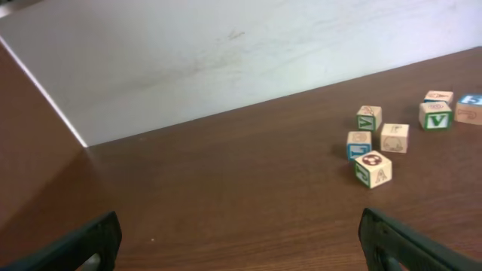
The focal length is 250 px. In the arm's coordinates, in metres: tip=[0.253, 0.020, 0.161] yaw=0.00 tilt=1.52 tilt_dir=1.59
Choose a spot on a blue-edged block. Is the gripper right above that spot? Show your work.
Blue-edged block: at (357, 150)
Where the gripper would land: below the image
Offset right in the image ~ 0.124 m
Offset up in the image ~ 0.221 m
Image right, in the arm's axes = (cos(yaw), sin(yaw)) = (cos(0.00), sin(0.00)) = (1.000, 0.000)
Image up, in the arm's axes = (-sin(yaw), cos(yaw)) = (0.000, 1.000)
Move = offset right * image right + offset up * image up = 0.124 * (1.000, 0.000) + 0.221 * (0.000, 1.000) = (0.124, 0.221) m
Goal = tip + move = (0.253, 0.020) + (0.124, 0.221) = (0.377, 0.241) m
Distance to move = sqrt(0.124**2 + 0.221**2) = 0.253 m
Lined up (within 0.02 m)? 0.253 >= 0.02, so no
